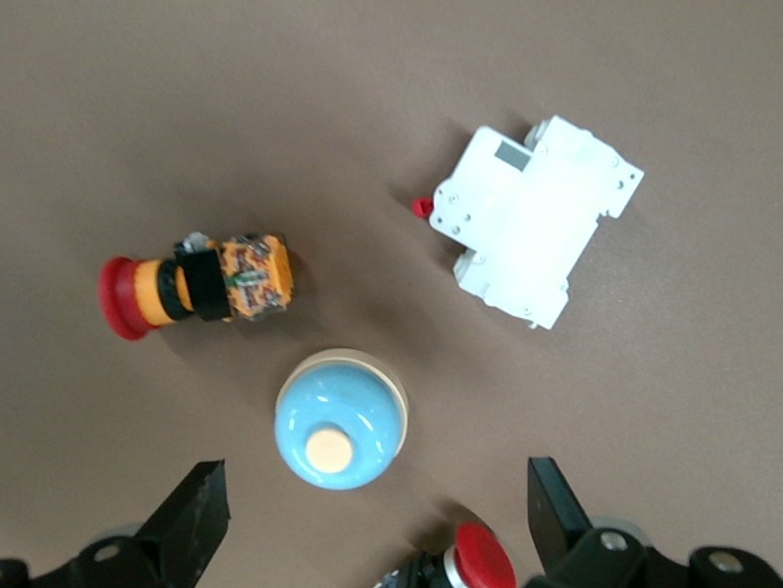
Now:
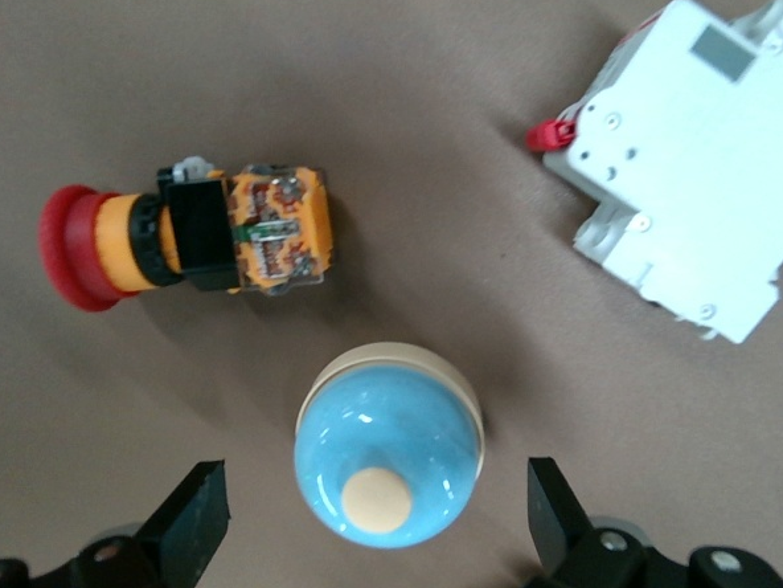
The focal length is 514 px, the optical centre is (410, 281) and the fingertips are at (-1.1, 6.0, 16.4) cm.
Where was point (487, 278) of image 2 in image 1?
[400, 299]
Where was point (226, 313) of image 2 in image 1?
[221, 335]
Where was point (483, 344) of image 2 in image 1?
[401, 344]
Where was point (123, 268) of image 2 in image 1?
[153, 309]
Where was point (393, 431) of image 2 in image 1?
[339, 405]
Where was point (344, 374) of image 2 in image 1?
[307, 371]
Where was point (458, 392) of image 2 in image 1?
[383, 378]
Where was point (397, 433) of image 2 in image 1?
[342, 406]
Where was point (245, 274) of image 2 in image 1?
[234, 308]
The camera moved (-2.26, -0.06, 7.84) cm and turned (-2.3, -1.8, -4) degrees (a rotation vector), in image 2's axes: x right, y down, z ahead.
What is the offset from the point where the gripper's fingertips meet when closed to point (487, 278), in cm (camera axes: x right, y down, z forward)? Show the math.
Match in image 1: (400, 299)
Lens distortion: small
Corrected for the turn = (400, 299) rotated by (2.3, 1.8, 4) degrees = (416, 278)
Parallax in x = 416 − 487 = -71 px
Pixels from centre = 416 − 410 = 6 px
Depth = (focal length × move right − pixels from centre × move ahead) ÷ parallax = (514 × (-2.26) − 6 × 7.84) ÷ (-71) = (-1161.64 − 47.04) ÷ (-71) = -1208.68 ÷ (-71) = 17.0 cm
Right of the camera = (x − centre x) × depth ÷ focal length = (487 − 410) × 17.0 ÷ 514 = 2.5 cm
Down from the camera = (y − centre y) × depth ÷ focal length = (278 − 281) × 17.0 ÷ 514 = -0.1 cm
From the fingertips = (right, down, depth) − fingertips = (2.5, -0.1, 17.0) − (-1.1, 6.0, 16.4) = (3.6, -6.1, 0.6) cm
Would the fingertips close on that exact spot? no
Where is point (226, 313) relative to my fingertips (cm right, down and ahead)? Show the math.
Match in image 1: (221, 335)
Lens distortion: small, but the parallax is too slight for a reliable depth
Depth ≈ 17.8 cm
Right of the camera = (x − centre x) × depth ÷ focal length = (226 − 410) × 17.8 ÷ 514 = -6.4 cm
Down from the camera = (y − centre y) × depth ÷ focal length = (313 − 281) × 17.8 ÷ 514 = 1.1 cm
From the fingertips = (right, down, depth) − fingertips = (-6.4, 1.1, 17.8) − (-1.1, 6.0, 16.4) = (-5.3, -4.9, 1.4) cm
Would the fingertips close on that exact spot? no
